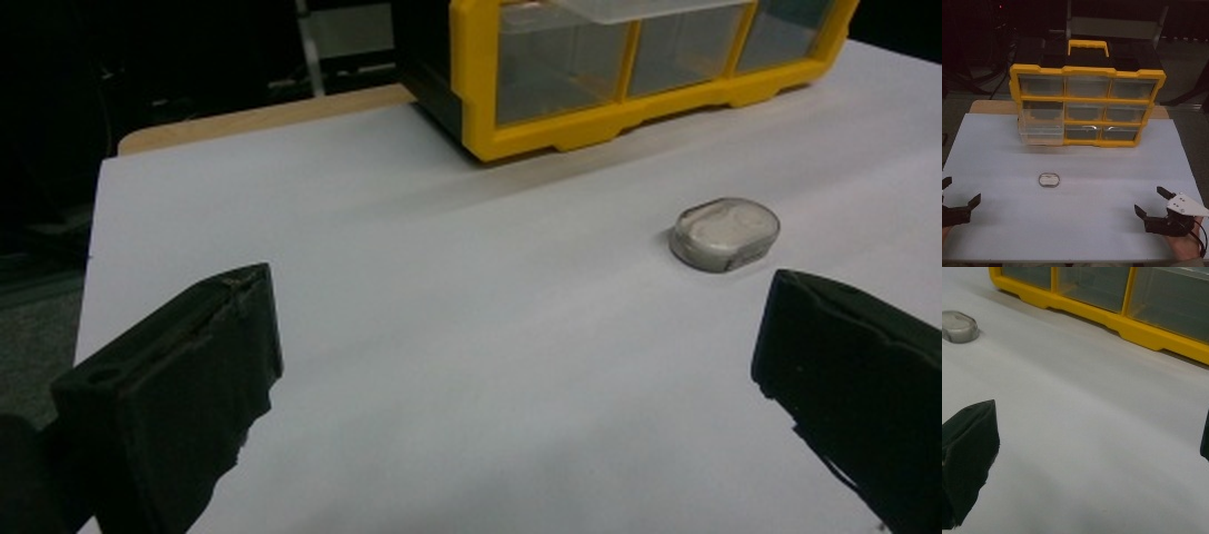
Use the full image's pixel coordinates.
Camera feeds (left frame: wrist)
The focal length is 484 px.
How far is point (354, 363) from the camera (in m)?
0.223
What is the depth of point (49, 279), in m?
1.130
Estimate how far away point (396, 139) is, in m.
0.387
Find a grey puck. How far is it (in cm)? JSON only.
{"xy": [725, 232], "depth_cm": 27.0}
